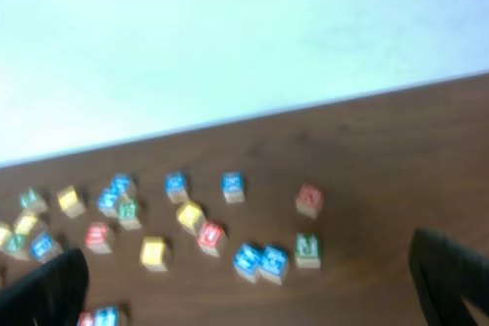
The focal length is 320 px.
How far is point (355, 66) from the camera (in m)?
0.592
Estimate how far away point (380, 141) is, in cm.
55.9
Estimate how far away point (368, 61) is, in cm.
58.7
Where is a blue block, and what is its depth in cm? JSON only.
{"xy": [274, 261], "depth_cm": 41.4}
